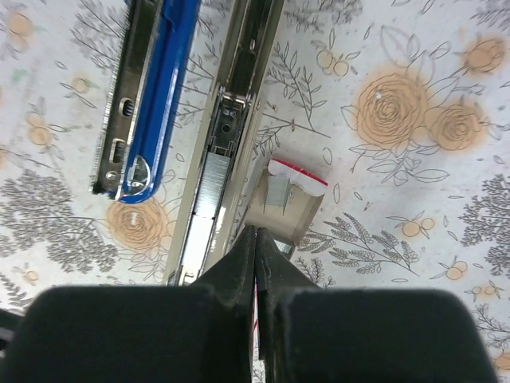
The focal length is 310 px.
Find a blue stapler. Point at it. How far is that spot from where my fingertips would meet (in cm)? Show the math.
Where the fingertips would meet: pixel (256, 234), depth ~ 14.9 cm
Blue stapler: pixel (144, 95), depth ~ 15.6 cm
Ahead = object depth - fingertip depth = 15.6 - 14.9 = 0.7 cm
Right of the fingertips ~ -5.6 cm
Down from the fingertips ~ -6.9 cm
Total distance = sqrt(ahead**2 + right**2 + down**2) = sqrt(0.7**2 + (-5.6)**2 + (-6.9)**2) = 8.9 cm
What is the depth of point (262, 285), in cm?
7.9
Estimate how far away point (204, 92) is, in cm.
17.9
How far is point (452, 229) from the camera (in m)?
0.20
